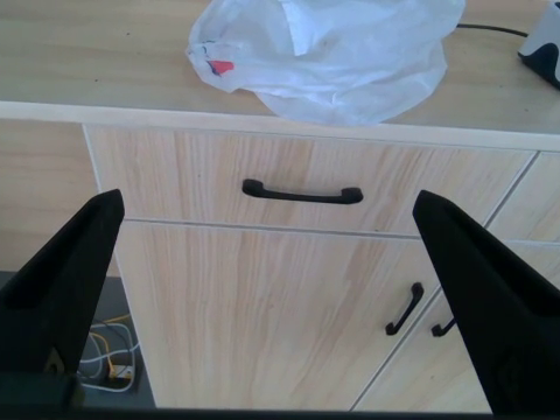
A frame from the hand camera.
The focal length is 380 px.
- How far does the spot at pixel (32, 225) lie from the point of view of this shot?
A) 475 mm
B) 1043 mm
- B)
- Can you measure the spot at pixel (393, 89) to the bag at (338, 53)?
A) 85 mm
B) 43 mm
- A)
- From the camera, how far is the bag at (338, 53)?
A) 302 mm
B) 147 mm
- A)
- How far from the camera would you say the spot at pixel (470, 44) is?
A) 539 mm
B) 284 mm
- A)
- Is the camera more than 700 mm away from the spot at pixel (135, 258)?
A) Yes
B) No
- B)
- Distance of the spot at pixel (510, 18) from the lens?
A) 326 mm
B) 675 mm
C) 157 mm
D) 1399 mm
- B)
